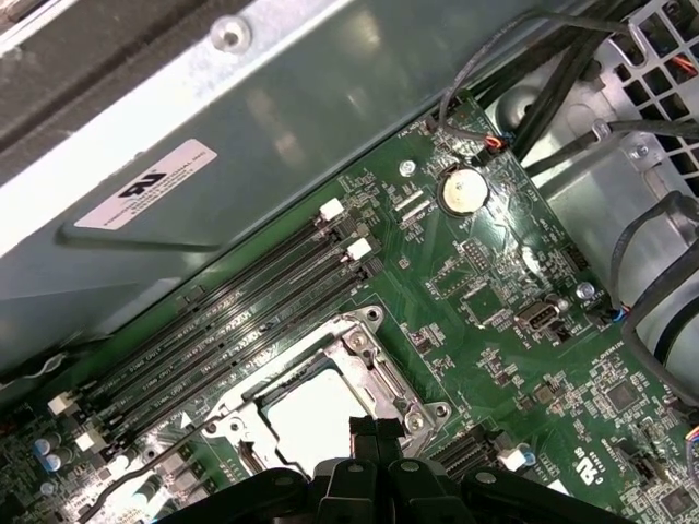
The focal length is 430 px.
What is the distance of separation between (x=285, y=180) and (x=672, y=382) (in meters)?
0.194

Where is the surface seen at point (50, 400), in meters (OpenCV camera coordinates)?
(-0.144, 0.064, 0.206)

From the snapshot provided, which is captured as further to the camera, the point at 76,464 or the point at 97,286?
the point at 76,464

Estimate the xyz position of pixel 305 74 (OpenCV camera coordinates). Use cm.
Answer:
(-0.9, -4.0, 9.0)

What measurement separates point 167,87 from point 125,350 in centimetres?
18.3

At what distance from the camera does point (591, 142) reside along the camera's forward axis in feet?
0.698

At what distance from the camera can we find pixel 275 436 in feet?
0.646

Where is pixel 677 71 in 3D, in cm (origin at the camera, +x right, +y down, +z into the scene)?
(13.3, -8.0, 17.4)

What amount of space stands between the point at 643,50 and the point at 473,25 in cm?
9.7

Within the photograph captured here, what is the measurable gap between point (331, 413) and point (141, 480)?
9.9 cm

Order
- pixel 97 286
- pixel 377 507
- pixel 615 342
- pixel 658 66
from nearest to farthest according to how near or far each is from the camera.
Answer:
pixel 377 507, pixel 97 286, pixel 658 66, pixel 615 342

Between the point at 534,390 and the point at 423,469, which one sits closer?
the point at 423,469

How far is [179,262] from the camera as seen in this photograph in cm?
17.2

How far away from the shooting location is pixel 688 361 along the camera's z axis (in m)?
0.213

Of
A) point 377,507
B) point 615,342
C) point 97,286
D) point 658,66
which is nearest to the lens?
point 377,507

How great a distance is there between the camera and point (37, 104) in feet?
0.170

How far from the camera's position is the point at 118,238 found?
0.107 meters

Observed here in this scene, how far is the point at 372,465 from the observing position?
0.116m

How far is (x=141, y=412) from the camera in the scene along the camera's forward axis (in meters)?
0.203

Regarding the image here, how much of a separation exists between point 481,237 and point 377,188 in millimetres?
53

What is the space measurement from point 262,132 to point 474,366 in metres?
0.149

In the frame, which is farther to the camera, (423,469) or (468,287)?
(468,287)

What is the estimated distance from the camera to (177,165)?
91 millimetres
